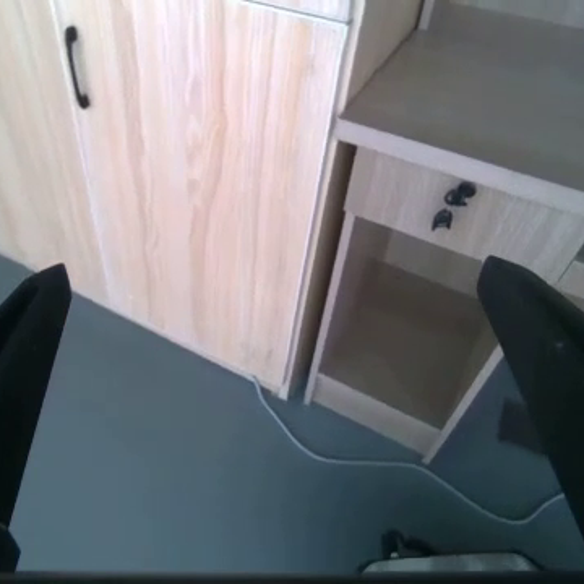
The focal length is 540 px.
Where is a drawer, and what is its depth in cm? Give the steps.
Location: (505, 226)
Endpoints: (350, 180), (574, 252)
Size in the image = √((574 - 350)² + (252 - 180)²) = 235 px
Real size ≈ 28.6 cm
Depth = focal length × real size / size in the image = 540 × 28.6 / 235 = 65.7 cm
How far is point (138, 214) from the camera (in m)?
0.97
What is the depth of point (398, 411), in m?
1.04
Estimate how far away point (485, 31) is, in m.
0.83
